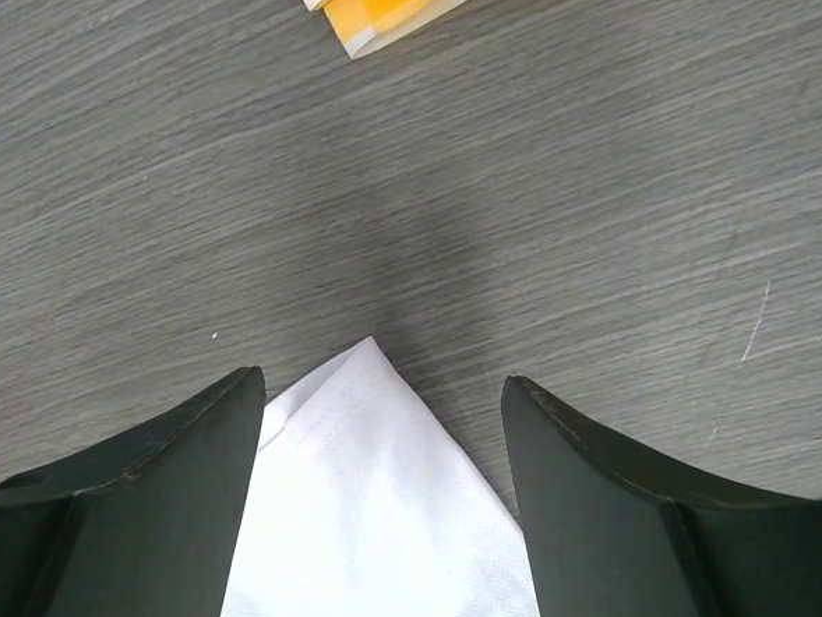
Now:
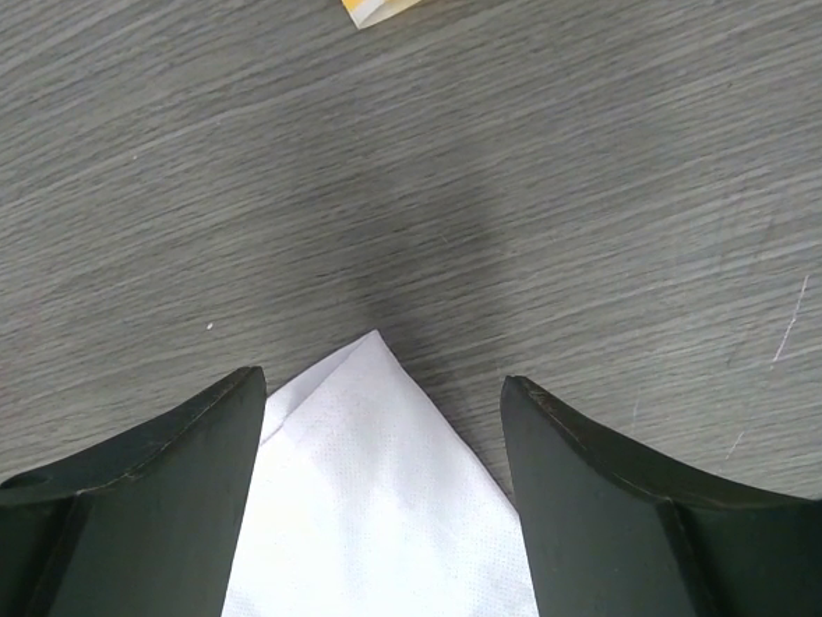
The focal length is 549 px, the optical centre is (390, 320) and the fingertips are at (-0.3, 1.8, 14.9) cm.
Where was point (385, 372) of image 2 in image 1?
[380, 376]
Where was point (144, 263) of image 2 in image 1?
[152, 276]
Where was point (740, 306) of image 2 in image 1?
[709, 309]
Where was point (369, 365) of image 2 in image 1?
[365, 369]
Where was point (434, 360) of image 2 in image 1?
[426, 365]
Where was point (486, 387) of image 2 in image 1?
[475, 389]
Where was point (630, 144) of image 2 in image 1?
[603, 161]
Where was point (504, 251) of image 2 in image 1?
[489, 262]
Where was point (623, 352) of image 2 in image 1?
[603, 354]
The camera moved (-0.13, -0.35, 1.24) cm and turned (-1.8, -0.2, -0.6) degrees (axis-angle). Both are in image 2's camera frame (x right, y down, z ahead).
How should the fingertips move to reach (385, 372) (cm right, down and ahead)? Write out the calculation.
In image 1: (380, 376)
Lens distortion: small
Corrected for the turn = (380, 376) rotated by (1.8, 0.2, 0.6) degrees = (381, 359)
Disparity in y = 359 - 372 = -13 px
Pixels from centre = 359 - 320 = 39 px
Depth = (focal length * move down - pixels from centre * move ahead) / disparity = (549 * (-0.35) - 39 * 1.24) / (-13) = (-192.15 - 48.36) / (-13) = -240.51 / (-13) = 18.5 cm
Right of the camera = (x - centre x) * depth / focal length = (385 - 390) * 18.5 / 549 = -0.2 cm
Down from the camera = (y - centre y) * depth / focal length = (372 - 320) * 18.5 / 549 = 1.8 cm
From the fingertips = (right, down, depth) - fingertips = (-0.2, 1.8, 18.5) - (-0.3, 1.8, 14.9) = (0.1, 0.0, 3.6) cm
Would the fingertips close on that exact spot? no
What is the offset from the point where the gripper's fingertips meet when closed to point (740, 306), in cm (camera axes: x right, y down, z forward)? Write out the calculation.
In image 1: (709, 309)
Lens distortion: small
Corrected for the turn = (709, 309) rotated by (1.8, 0.2, 0.6) degrees = (712, 295)
Disparity in x = 712 - 740 = -28 px
Pixels from centre = 712 - 390 = 322 px
Depth = (focal length * move right - pixels from centre * move ahead) / disparity = (549 * (-0.13) - 322 * 1.24) / (-28) = (-71.37 - 399.28) / (-28) = -470.65 / (-28) = 16.8 cm
Right of the camera: about 10.9 cm
Down from the camera: about -0.4 cm
From the fingertips = (right, down, depth) - fingertips = (10.9, -0.4, 16.8) - (-0.3, 1.8, 14.9) = (11.2, -2.2, 1.9) cm
Would the fingertips close on that exact spot? no
